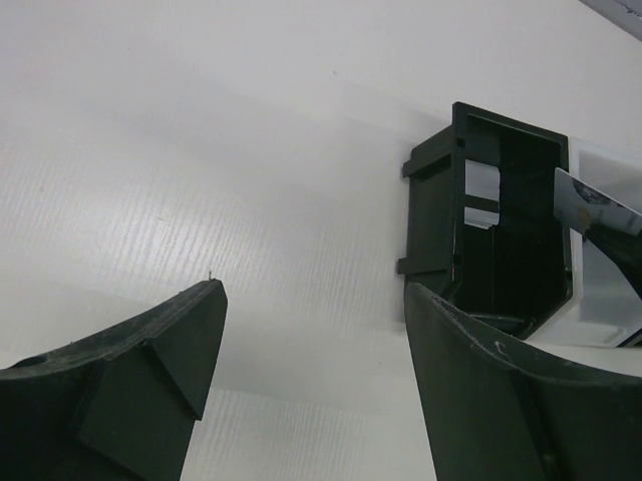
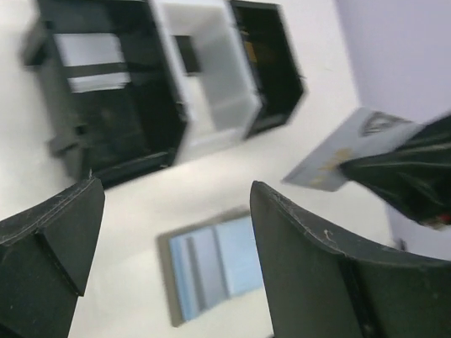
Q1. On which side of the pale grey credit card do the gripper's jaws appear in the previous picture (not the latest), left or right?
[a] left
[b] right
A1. a

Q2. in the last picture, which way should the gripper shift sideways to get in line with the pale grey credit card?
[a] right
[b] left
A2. a

